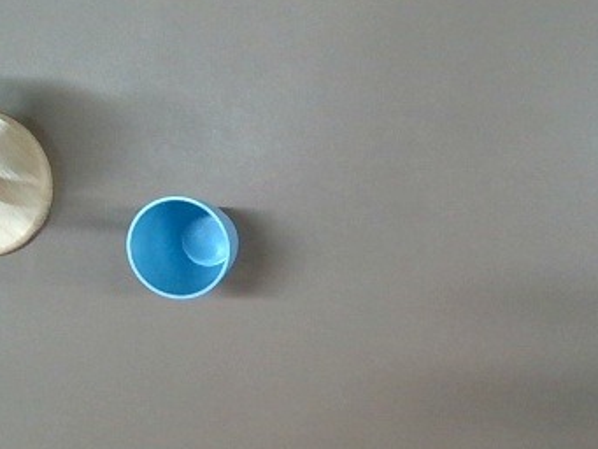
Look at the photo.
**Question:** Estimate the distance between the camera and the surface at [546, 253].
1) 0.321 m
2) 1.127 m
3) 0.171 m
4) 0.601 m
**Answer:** 4

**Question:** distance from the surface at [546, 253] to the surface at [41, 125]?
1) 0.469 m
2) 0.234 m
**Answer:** 1

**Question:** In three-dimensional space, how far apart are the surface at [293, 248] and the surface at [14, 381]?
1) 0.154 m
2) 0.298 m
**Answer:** 2

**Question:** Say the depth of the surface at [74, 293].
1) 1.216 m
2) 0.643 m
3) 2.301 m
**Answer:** 2

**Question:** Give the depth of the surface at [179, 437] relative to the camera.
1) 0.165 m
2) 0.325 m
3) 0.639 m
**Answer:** 3

